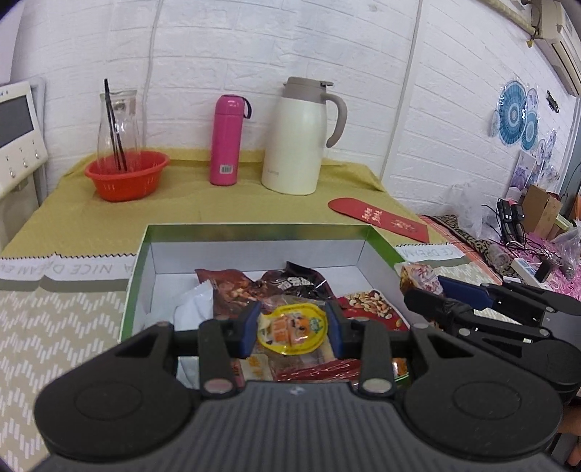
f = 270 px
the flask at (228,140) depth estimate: 52.8 cm
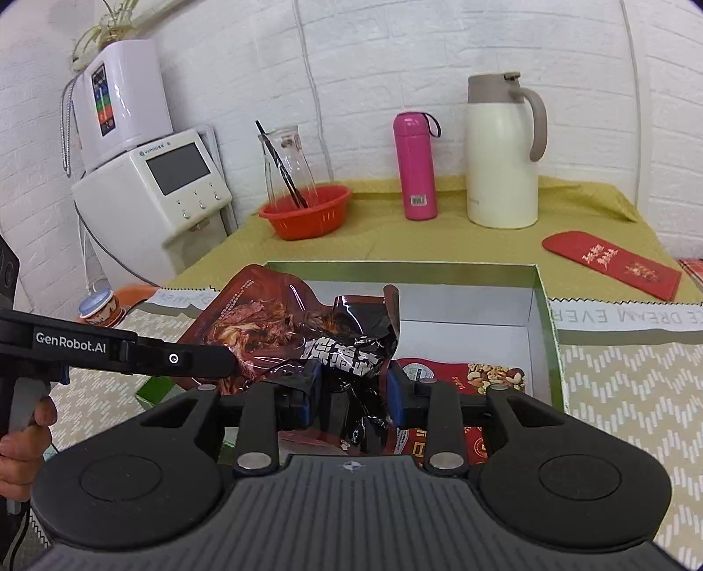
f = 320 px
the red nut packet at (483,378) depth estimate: 23.4 cm
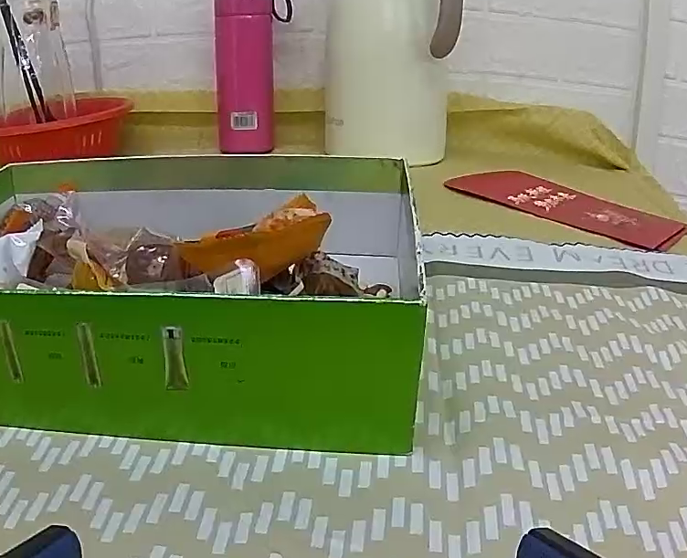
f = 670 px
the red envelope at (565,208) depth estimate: 57.9 cm
